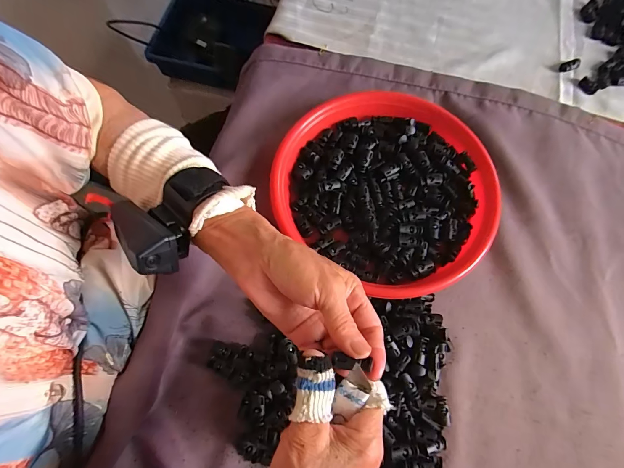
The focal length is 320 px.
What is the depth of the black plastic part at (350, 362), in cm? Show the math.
Edges: (331, 360), (371, 363)
Actual size ≈ 2.7 cm
Apparent size = √((371 - 331)² + (363 - 360)²) = 40 px
Distance = focal length · actual size / apparent size = 320 · 2.7 / 40 = 21.6 cm
